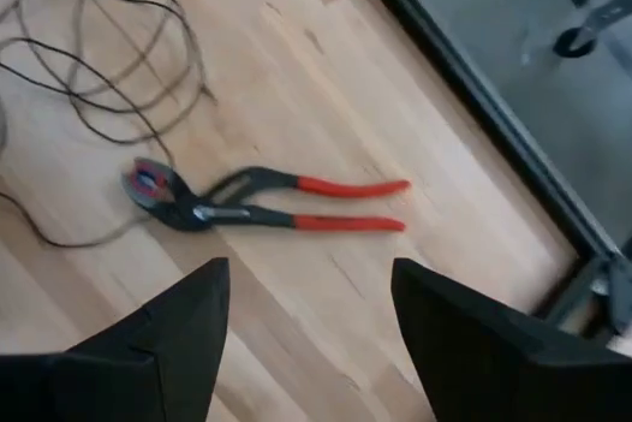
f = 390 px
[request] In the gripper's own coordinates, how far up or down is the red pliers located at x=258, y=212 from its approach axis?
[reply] Down by 6.3 centimetres.
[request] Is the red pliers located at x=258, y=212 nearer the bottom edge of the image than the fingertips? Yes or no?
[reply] No.
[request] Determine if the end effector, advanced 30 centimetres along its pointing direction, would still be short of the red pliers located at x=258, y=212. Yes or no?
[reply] No.
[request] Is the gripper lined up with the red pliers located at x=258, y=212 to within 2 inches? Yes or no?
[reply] No.
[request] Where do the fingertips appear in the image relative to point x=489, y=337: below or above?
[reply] Above.
